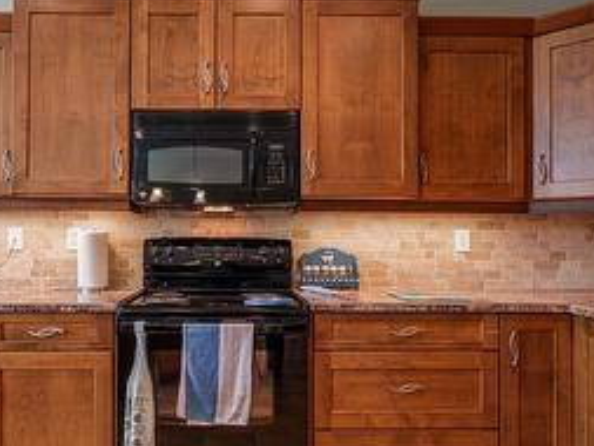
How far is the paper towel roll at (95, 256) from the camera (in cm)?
281.2
